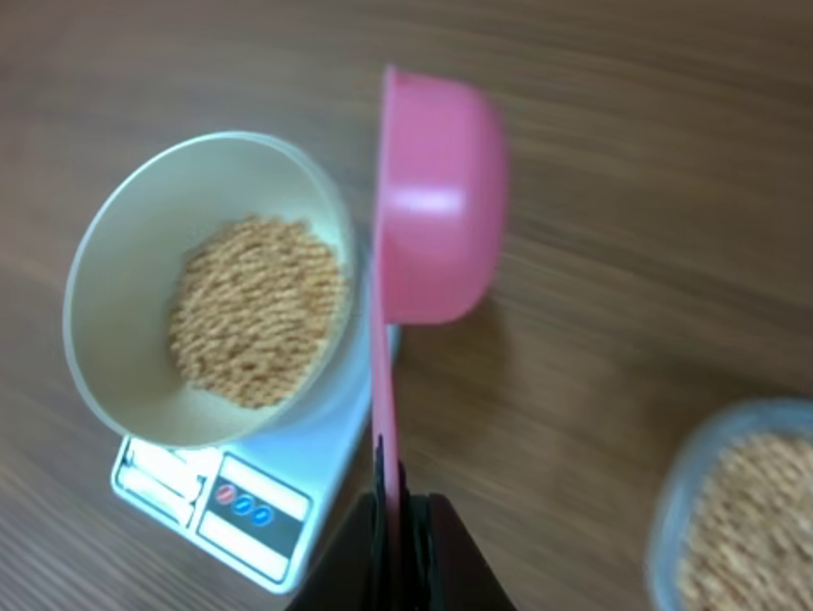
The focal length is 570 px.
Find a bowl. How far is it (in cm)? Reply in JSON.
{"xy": [232, 175], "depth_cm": 32.9}
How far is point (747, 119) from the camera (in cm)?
32.5
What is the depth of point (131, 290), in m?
0.338
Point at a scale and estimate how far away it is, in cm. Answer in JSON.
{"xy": [241, 494], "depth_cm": 34.1}
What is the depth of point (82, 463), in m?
0.404
